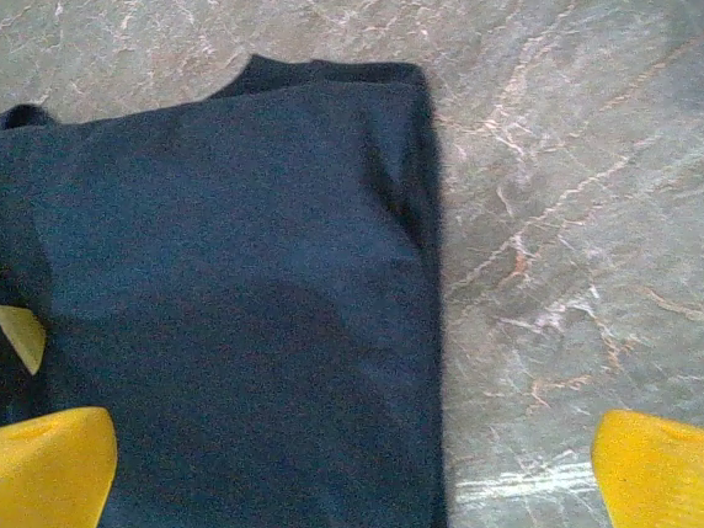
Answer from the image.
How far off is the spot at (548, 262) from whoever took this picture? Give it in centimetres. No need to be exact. 18cm
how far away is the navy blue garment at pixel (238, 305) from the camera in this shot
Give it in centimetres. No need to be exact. 21cm
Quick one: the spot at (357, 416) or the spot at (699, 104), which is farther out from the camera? The spot at (357, 416)
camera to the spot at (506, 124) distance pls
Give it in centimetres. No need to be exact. 17cm
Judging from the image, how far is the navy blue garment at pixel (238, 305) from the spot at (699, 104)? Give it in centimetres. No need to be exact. 18cm
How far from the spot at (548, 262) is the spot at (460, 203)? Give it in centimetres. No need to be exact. 4cm
